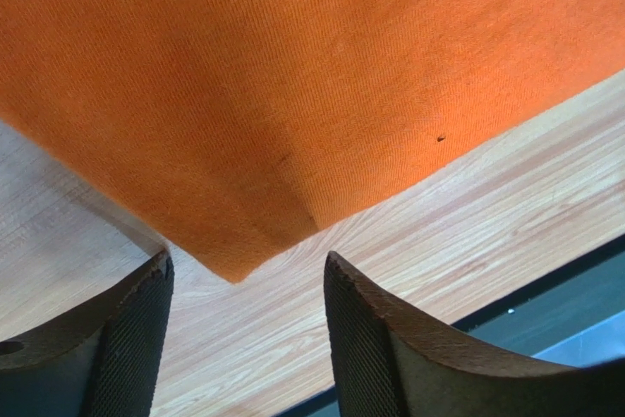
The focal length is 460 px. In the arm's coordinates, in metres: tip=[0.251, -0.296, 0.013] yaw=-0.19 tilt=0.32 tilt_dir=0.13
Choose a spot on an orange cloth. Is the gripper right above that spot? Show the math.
Orange cloth: pixel (255, 79)
Spot straight below the gripper: (244, 254)
Error right in the image ~ 0.002 m
Error up in the image ~ 0.065 m
Image right, in the arm's axes = (cos(yaw), sin(yaw)) = (cos(-0.19), sin(-0.19)) = (0.982, -0.189)
Image up, in the arm's axes = (-sin(yaw), cos(yaw)) = (0.189, 0.982)
Move = error right * image right + error up * image up = 0.002 * (0.982, -0.189) + 0.065 * (0.189, 0.982) = (0.014, 0.063) m
Goal = tip + move = (0.251, -0.296) + (0.014, 0.063) = (0.265, -0.233) m
Distance to move = sqrt(0.014**2 + 0.063**2) = 0.065 m
Lined up (within 0.02 m)? 0.065 >= 0.02, so no
